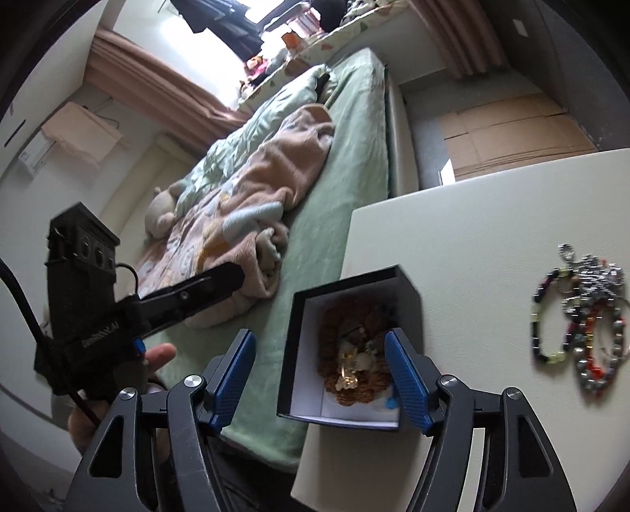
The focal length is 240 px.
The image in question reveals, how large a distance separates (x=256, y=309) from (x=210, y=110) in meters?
1.970

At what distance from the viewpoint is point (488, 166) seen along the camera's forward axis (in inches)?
26.71

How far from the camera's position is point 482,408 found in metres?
0.060

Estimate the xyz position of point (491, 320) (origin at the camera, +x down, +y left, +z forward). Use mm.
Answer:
(39, -138, 154)

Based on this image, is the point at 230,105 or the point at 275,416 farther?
the point at 230,105

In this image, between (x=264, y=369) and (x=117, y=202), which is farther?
(x=117, y=202)

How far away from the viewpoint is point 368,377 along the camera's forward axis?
7.30 inches

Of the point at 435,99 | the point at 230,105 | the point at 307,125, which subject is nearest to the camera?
the point at 307,125

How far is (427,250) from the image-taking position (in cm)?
22.6

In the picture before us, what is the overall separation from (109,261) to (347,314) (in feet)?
0.765

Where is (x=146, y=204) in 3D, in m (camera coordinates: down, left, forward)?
(-0.608, 1.575, 1.759)

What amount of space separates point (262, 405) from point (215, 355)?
0.172m

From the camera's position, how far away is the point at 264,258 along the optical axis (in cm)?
35.2

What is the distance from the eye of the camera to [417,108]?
1.117m

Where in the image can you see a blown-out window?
(260, 9)

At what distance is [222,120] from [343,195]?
1846 mm

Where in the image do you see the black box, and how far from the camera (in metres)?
[350,347], 0.215 metres

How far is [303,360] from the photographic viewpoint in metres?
0.208

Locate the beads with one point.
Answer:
(579, 319)

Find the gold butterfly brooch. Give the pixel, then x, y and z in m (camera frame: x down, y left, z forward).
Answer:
(349, 373), at (0.090, -0.027, 0.197)

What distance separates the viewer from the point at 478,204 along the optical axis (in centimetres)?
20.3

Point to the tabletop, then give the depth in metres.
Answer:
[491,220], 0.187 metres
